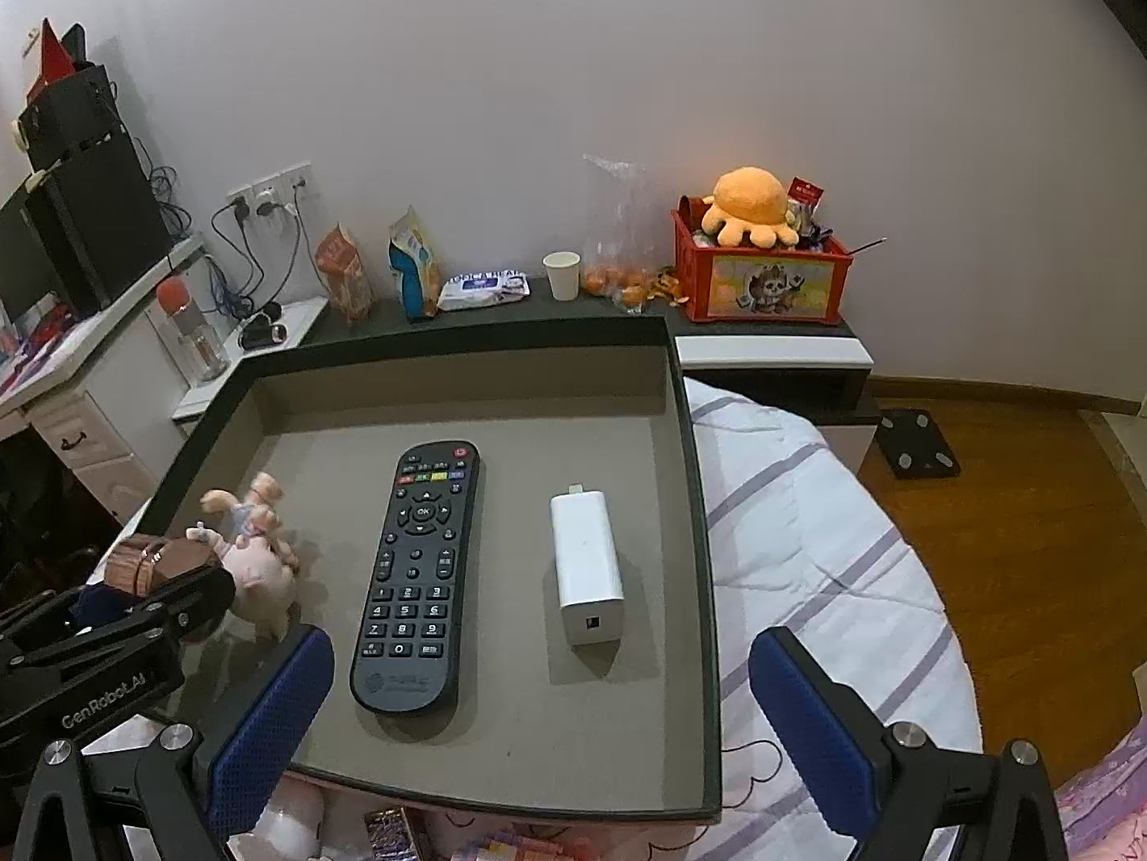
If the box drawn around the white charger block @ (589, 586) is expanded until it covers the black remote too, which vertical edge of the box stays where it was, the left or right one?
right
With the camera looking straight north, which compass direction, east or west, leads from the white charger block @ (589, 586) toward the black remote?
west
